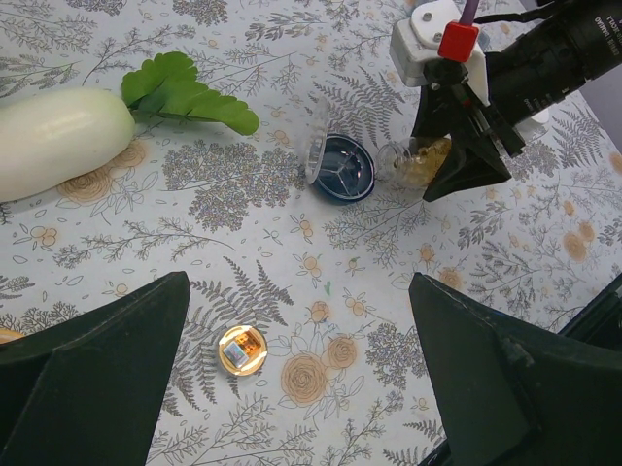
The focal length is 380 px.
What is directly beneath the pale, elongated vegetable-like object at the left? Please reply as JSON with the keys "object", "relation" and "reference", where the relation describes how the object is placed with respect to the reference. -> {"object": "pale, elongated vegetable-like object", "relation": "on", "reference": "surface with a botanical pattern"}
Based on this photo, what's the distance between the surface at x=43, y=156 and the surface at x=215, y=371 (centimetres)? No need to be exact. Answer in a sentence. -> The estimated distance from the surface at x=215, y=371 to the surface at x=43, y=156 is 19 cm.
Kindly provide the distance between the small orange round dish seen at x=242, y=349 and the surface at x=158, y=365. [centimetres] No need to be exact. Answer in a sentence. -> The Euclidean distance from the small orange round dish seen at x=242, y=349 to the surface at x=158, y=365 measures 17 cm.
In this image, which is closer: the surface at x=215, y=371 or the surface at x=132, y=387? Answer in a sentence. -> Of the surface at x=215, y=371 and the surface at x=132, y=387, the shallower in depth is the surface at x=132, y=387.
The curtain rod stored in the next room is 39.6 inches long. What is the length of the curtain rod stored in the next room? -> The curtain rod is 39.6 inches long.
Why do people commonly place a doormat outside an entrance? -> A doormat allows people to wipe dirt and moisture from their shoes before entering.
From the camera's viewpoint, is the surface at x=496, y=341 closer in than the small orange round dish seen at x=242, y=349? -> yes
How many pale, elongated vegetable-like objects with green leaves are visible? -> There is one such object visible.
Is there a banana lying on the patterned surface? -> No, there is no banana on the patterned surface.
